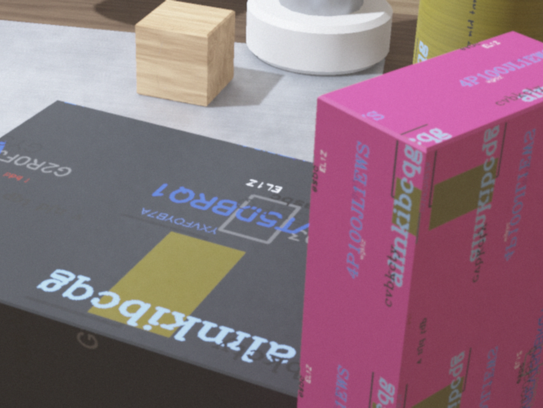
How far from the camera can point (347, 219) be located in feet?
0.98

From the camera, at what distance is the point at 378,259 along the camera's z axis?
0.963 ft

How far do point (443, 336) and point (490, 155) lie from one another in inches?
2.11

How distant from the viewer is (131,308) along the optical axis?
417 mm

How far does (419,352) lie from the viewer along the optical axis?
0.996 feet

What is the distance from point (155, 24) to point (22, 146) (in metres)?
0.20

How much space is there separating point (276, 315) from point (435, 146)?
161mm

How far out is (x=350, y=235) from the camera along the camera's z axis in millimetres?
300

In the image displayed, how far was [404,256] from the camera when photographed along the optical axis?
0.937ft

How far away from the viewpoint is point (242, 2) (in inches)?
34.61

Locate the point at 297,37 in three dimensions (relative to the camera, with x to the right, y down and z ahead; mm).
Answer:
(17, -110, 748)

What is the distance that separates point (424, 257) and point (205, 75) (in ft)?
1.42

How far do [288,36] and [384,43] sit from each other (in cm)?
7.0

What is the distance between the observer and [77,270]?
43.7 centimetres

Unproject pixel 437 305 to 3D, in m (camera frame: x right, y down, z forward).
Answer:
(0.044, 0.027, 0.300)

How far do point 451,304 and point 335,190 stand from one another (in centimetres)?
4.4

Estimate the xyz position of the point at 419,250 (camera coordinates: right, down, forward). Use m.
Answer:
(0.037, 0.012, 0.283)

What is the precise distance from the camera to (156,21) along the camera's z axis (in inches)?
27.72
